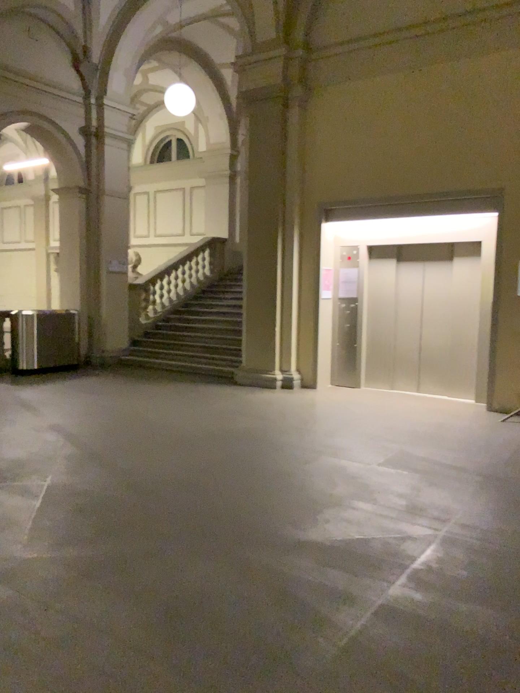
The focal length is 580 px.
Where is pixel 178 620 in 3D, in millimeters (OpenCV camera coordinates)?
(-334, 1173, 2412)

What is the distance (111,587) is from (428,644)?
4.60ft

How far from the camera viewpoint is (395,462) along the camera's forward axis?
15.4ft

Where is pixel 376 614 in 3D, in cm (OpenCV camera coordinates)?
(51, 119, 250)

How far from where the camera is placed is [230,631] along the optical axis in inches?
92.4

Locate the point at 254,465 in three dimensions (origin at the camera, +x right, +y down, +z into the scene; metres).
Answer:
(-0.03, 1.00, 4.57)

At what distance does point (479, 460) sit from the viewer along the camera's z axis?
4746 mm

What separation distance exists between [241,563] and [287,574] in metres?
0.25

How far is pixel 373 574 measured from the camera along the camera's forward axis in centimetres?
286

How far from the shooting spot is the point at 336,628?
7.84 ft

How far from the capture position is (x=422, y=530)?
3389 millimetres

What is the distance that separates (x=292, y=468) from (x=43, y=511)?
1862 mm

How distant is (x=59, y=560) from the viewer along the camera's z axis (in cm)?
292

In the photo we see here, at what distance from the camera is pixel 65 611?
2.46 meters

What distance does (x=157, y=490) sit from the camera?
396cm
